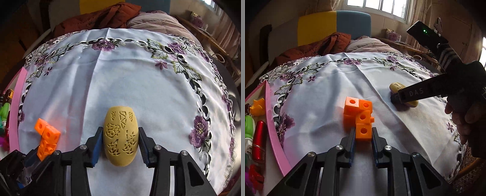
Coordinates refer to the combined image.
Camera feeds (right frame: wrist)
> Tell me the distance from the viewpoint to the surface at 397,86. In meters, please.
0.183 m
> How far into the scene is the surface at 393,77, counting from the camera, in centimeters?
25.5 cm
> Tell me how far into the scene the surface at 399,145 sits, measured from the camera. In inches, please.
4.5 in
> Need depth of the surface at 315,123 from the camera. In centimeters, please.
12.1 cm
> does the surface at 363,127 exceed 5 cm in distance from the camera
yes
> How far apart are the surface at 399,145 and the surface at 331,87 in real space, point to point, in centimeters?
16.6 cm
